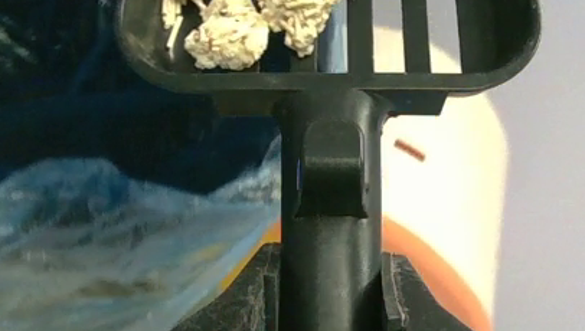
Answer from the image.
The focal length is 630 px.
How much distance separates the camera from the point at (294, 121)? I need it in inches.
The camera is 5.6 in from the point at (294, 121).
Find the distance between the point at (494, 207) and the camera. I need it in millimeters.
Estimated at 424 mm.
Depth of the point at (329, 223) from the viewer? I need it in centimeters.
The camera is 12.8 cm from the point at (329, 223).
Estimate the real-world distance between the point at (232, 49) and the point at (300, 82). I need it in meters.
Roughly 0.033 m.
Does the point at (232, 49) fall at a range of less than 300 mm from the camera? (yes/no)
Yes
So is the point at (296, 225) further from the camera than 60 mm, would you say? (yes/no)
Yes
